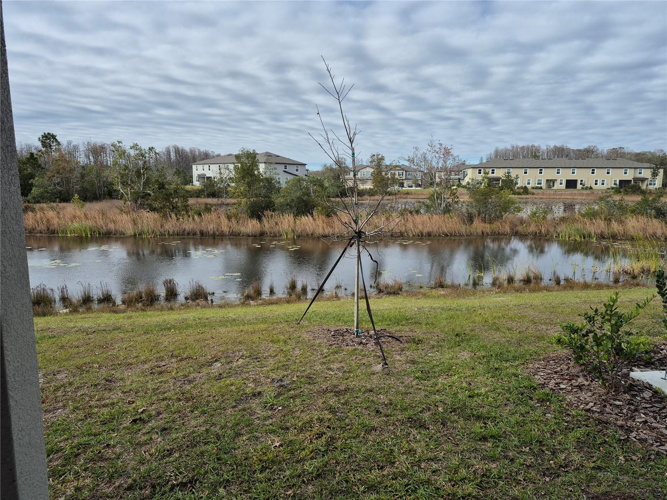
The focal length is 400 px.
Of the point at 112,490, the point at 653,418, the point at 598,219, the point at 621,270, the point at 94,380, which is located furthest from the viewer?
the point at 598,219

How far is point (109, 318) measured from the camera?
24.6ft

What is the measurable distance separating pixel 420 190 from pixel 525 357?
49907 millimetres

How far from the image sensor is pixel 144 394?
356cm

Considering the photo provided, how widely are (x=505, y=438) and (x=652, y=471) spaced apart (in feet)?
2.82

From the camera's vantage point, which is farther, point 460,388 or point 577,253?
point 577,253

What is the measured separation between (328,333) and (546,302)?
194 inches

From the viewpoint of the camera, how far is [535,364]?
417cm

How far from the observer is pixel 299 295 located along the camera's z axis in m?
10.5

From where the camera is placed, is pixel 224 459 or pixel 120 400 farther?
pixel 120 400

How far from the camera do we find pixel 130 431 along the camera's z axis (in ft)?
9.85

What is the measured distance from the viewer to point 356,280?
485 cm

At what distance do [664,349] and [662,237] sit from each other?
722 inches

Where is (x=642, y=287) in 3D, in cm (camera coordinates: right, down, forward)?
(799, 97, 1035)

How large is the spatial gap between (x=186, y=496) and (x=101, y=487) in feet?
1.82

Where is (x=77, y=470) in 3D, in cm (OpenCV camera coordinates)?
(-166, 143, 260)

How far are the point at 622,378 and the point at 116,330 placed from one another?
21.0 ft

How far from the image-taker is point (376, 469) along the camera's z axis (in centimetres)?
261

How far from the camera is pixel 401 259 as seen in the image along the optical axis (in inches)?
632

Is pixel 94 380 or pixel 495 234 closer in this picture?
pixel 94 380

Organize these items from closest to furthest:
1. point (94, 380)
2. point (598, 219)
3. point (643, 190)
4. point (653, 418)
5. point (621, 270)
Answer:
point (653, 418) < point (94, 380) < point (621, 270) < point (598, 219) < point (643, 190)

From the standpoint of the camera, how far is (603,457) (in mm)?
2701

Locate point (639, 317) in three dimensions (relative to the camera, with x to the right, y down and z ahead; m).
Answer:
(4.68, 1.03, 6.12)
